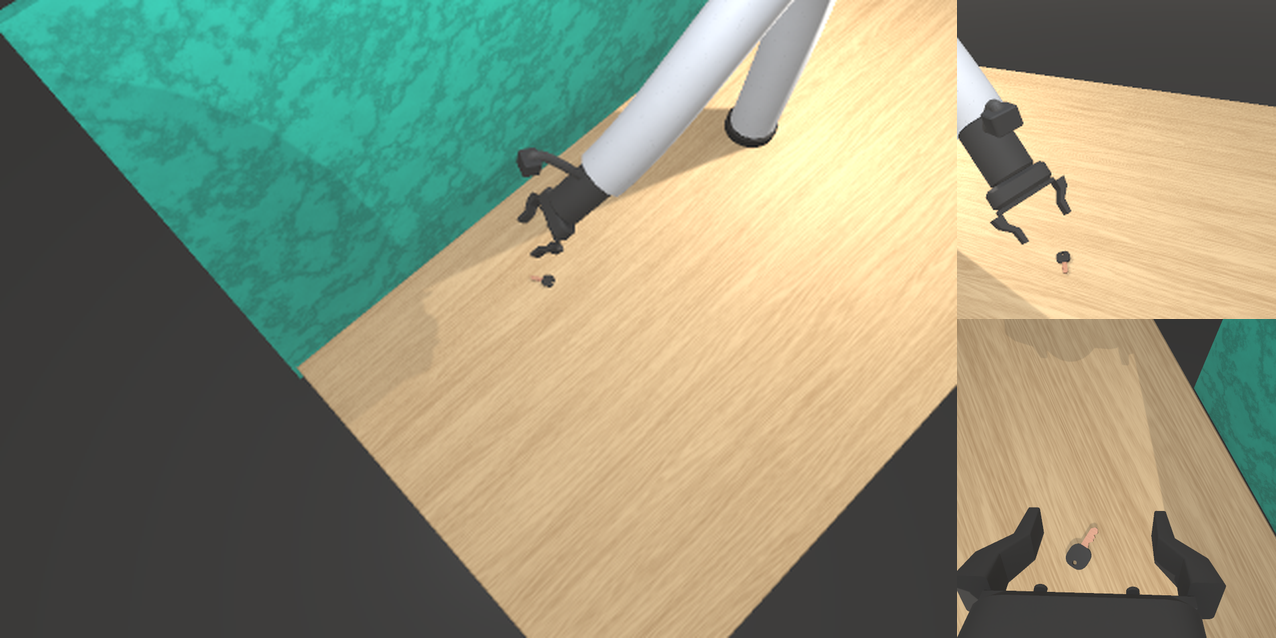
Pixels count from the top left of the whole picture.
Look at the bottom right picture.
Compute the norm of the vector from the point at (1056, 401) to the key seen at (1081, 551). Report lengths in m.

Around 0.15 m, point to point.

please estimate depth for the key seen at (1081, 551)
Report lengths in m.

Somewhere near 0.25 m.

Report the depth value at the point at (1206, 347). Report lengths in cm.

Its depth is about 117 cm.

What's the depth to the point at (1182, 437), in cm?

Roughly 27 cm from the viewpoint.

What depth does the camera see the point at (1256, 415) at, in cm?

It's 82 cm away.

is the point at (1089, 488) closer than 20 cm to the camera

no

